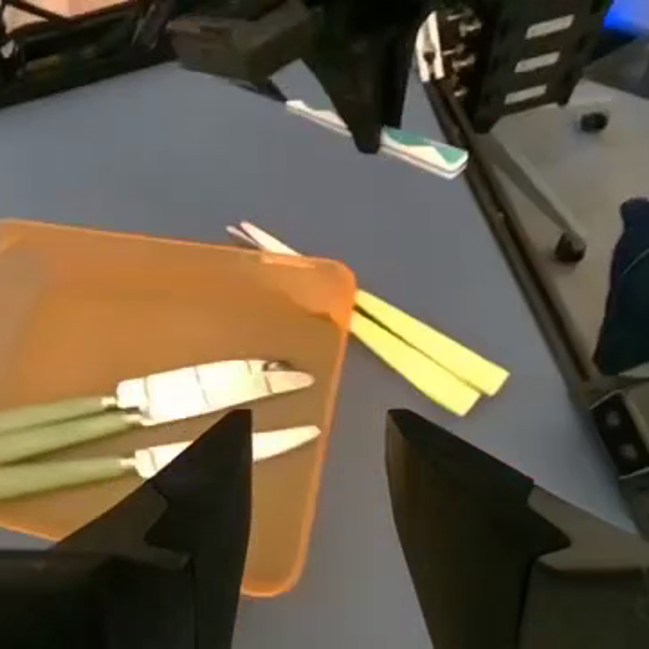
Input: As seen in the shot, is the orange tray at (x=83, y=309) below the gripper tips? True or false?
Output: false
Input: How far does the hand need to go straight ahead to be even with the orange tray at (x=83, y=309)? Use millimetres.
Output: 314 millimetres
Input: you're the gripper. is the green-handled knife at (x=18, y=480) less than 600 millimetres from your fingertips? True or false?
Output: true
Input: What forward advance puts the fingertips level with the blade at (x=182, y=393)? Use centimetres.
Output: 25.2 centimetres
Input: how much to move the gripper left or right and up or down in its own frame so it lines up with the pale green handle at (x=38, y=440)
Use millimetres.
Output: 158 millimetres left, 143 millimetres down
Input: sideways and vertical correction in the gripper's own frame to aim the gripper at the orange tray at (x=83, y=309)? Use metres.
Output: 0.144 metres left, 0.077 metres down
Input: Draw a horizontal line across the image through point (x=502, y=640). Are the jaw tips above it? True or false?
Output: true
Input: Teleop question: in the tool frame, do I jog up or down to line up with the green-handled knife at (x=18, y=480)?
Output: down
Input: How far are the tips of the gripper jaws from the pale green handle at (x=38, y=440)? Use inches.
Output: 12.5 inches
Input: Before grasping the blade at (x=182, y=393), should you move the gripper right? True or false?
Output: false
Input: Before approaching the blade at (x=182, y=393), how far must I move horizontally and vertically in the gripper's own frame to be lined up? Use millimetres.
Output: 64 millimetres left, 116 millimetres down
